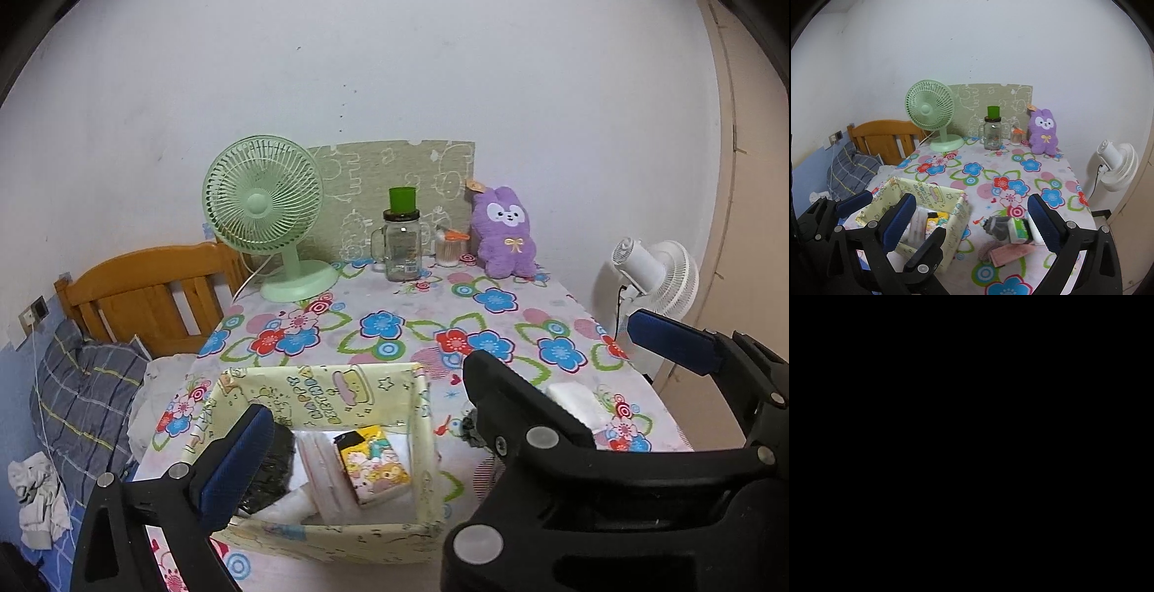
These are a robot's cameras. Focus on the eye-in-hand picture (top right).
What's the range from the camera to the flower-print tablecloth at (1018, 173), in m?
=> Estimated at 0.465 meters.
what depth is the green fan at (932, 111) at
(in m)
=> It's roughly 0.498 meters from the lens.
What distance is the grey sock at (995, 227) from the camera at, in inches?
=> The depth is 10.2 inches.
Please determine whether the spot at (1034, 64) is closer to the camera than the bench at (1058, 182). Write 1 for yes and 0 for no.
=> 0
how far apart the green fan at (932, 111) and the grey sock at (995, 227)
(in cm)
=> Just about 44.3 centimeters.
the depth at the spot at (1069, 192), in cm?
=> 35.3 centimeters from the camera.
